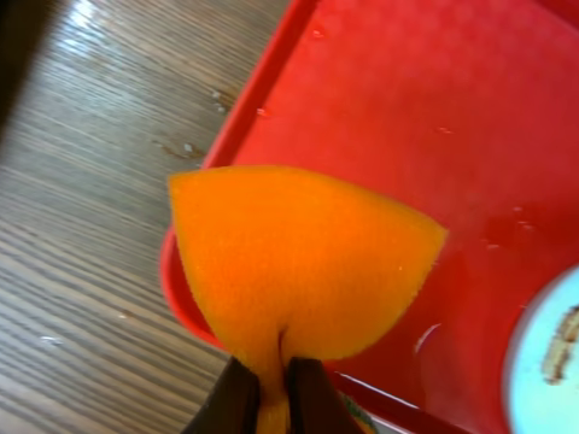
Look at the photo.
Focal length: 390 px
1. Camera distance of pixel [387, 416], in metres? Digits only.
0.252
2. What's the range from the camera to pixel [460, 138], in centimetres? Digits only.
25.8
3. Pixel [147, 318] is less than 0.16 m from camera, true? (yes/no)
No.
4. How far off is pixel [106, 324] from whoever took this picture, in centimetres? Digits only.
23.1
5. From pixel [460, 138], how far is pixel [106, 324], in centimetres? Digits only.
25.1
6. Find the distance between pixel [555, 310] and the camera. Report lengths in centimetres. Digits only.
26.9
